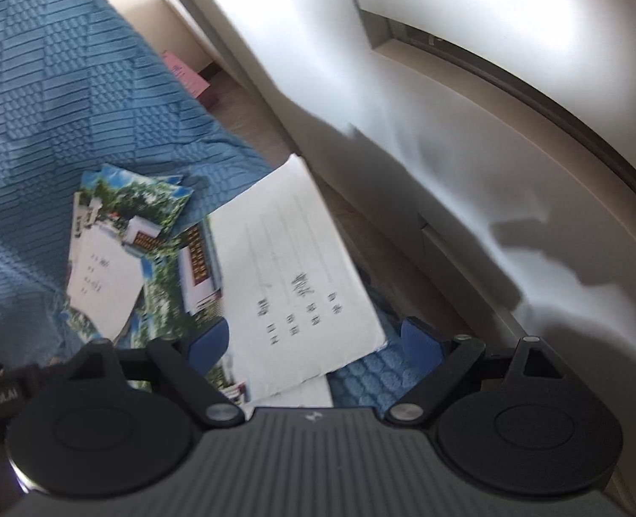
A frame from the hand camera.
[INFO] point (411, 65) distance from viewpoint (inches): 5.2
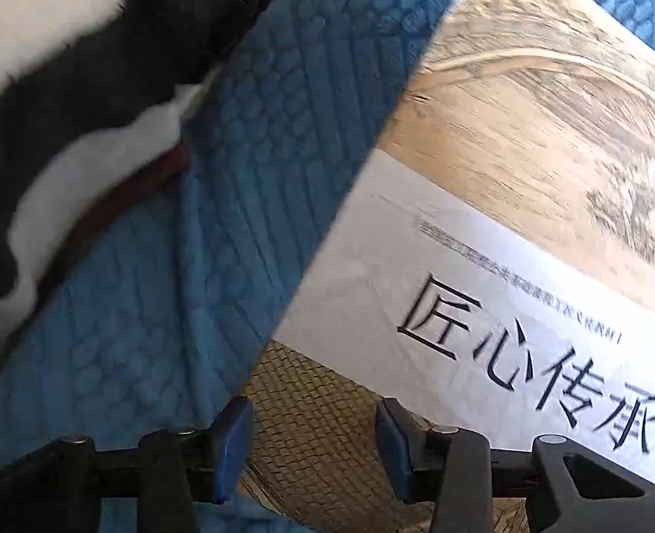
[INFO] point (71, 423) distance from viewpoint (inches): 6.4
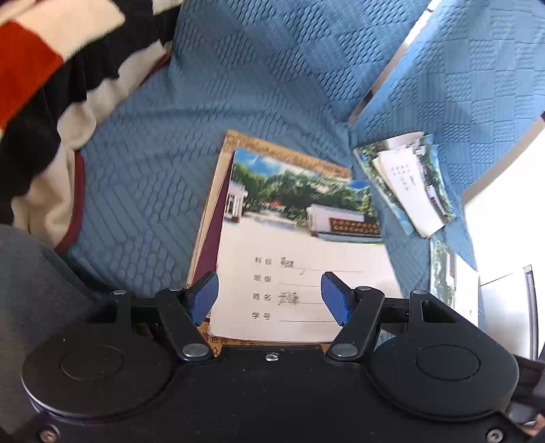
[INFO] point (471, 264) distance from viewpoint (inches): 17.0
